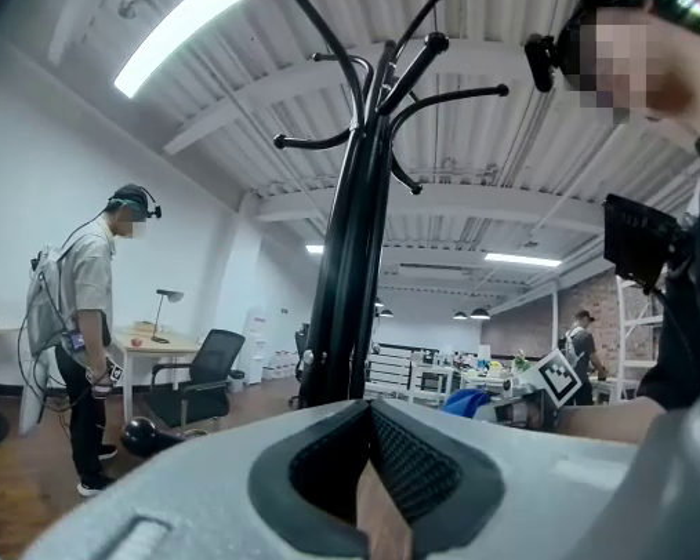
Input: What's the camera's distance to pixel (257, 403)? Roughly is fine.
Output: Roughly 248 centimeters.
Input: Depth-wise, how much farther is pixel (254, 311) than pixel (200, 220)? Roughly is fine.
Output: Roughly 94 centimeters.
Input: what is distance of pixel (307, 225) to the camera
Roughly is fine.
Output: Roughly 405 centimeters.
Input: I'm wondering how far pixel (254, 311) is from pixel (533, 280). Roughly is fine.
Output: Roughly 579 centimeters.
